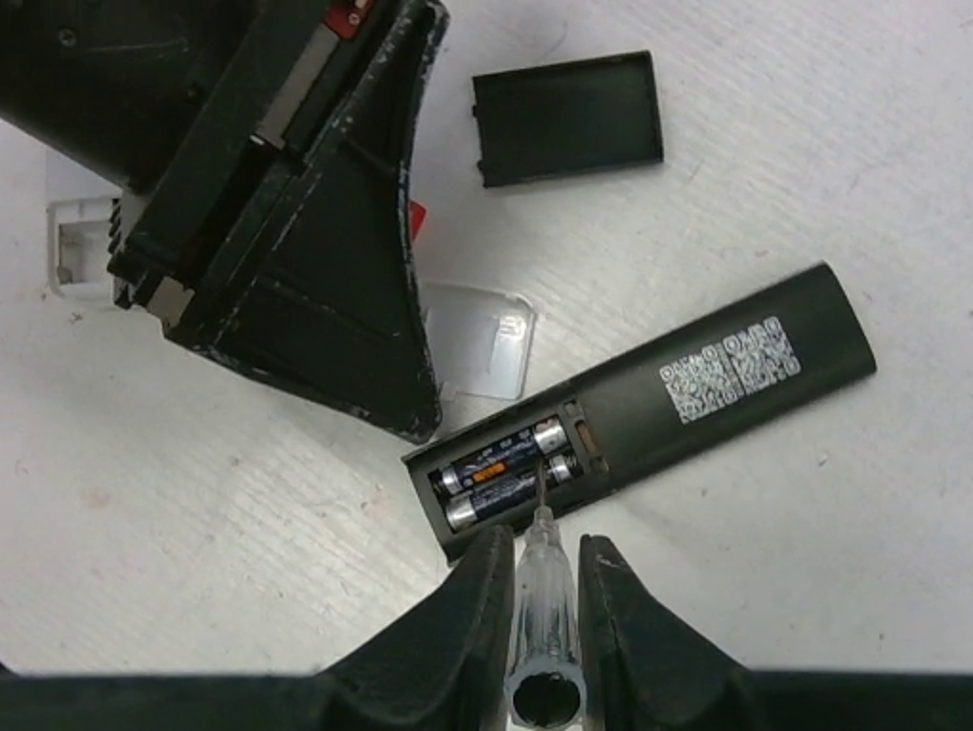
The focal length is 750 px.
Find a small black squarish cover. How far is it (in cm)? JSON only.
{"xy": [569, 121], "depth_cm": 25.4}
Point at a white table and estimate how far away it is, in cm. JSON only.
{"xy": [947, 189], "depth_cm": 24.5}
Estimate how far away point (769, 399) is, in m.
0.233
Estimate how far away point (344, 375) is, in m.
0.205
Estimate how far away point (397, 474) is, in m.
0.254
